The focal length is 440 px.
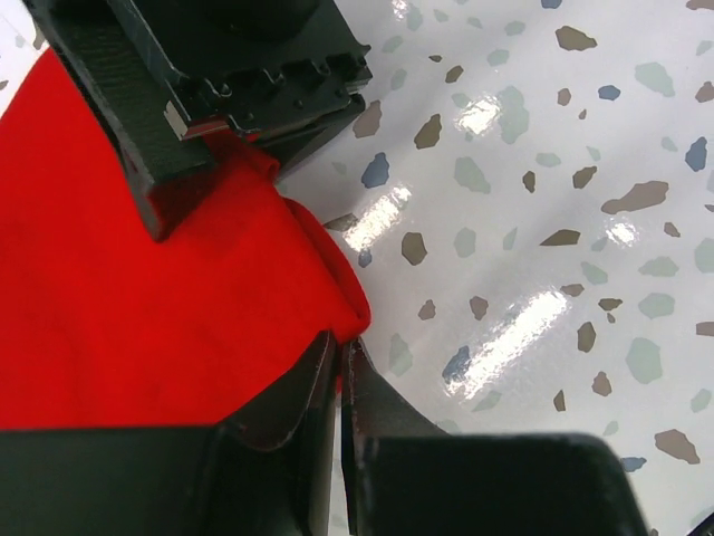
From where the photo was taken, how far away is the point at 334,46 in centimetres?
14.6

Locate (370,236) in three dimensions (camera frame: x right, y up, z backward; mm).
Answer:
(3, 17, -215)

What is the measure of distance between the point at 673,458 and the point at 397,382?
0.129 meters

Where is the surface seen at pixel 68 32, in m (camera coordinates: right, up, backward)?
(-0.079, 0.063, -0.114)

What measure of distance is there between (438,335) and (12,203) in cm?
22.2

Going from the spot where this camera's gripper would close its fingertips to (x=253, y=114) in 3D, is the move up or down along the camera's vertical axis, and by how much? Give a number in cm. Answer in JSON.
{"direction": "up", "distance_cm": 7.0}

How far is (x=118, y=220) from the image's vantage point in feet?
0.652

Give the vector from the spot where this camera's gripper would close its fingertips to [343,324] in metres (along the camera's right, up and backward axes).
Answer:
(0.000, 0.005, -0.015)

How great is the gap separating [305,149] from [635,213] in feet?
0.507

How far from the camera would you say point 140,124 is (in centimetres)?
12.1

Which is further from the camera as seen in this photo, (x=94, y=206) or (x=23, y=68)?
(x=23, y=68)

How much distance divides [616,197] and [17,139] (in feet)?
0.963

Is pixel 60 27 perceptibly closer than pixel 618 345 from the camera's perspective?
Yes

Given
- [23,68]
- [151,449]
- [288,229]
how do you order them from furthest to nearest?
[23,68], [288,229], [151,449]

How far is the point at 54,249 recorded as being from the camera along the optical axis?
0.692 feet

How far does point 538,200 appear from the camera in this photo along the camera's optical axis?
0.207 metres

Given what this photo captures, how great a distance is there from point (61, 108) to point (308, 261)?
14.9cm

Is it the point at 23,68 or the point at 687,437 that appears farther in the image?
the point at 23,68

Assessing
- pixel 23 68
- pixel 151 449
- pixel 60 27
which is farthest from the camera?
pixel 23 68

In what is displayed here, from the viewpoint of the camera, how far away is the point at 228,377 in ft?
0.607

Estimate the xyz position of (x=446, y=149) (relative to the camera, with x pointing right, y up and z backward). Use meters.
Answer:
(0.040, 0.060, -0.212)

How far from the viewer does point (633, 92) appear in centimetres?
20.4

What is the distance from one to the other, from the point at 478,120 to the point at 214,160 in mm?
134

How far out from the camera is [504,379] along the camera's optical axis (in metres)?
0.205

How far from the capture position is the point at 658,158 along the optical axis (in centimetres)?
20.1

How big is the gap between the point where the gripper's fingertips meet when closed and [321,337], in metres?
0.013

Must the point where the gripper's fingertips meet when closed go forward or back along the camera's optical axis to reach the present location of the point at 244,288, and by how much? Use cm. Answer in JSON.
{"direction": "forward", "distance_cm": 3.3}
